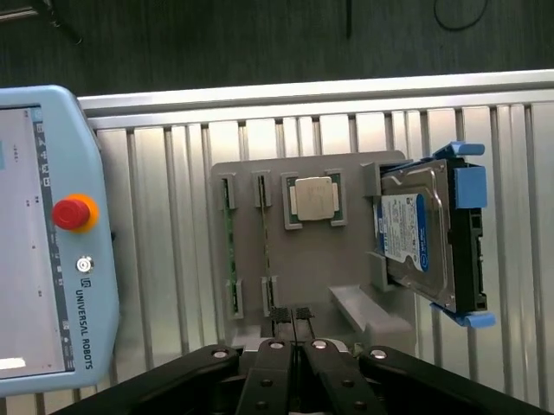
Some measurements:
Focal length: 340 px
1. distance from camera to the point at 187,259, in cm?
About 36.7 centimetres.
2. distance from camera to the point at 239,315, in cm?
About 34.1 centimetres.
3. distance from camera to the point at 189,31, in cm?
About 120.9 centimetres.
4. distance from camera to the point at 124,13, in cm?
About 120.0 centimetres.
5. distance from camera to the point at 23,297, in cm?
About 33.0 centimetres.
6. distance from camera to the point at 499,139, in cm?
About 38.0 centimetres.
